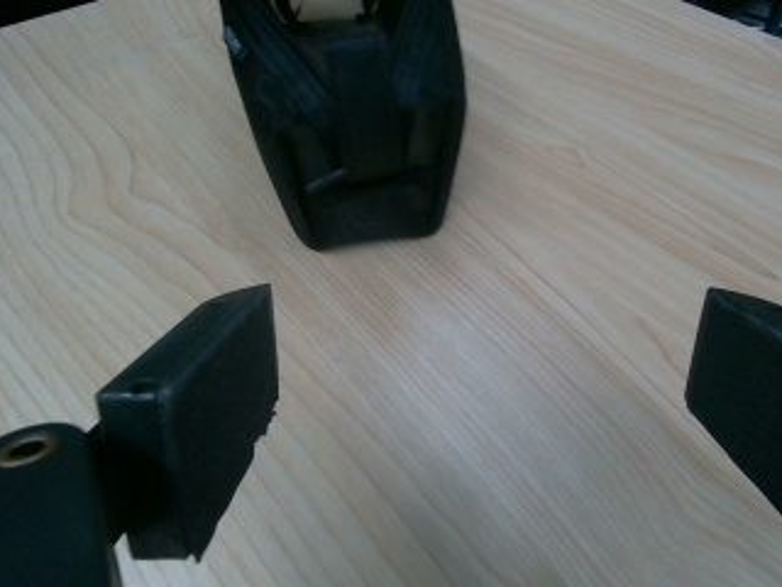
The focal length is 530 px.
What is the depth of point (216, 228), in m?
0.218
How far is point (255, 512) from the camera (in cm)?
14.8
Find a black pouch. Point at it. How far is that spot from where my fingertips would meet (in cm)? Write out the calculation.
Where the fingertips would meet: pixel (471, 324), depth: about 11.2 cm
Black pouch: pixel (353, 86), depth: about 15.7 cm
Ahead = object depth - fingertip depth = 15.7 - 11.2 = 4.5 cm
Right of the fingertips: about -3.1 cm
Down from the fingertips: about -6.8 cm
Total distance = sqrt(ahead^2 + right^2 + down^2) = sqrt(4.5^2 + (-3.1)^2 + (-6.8)^2) = 8.7 cm
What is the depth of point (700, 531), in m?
0.146
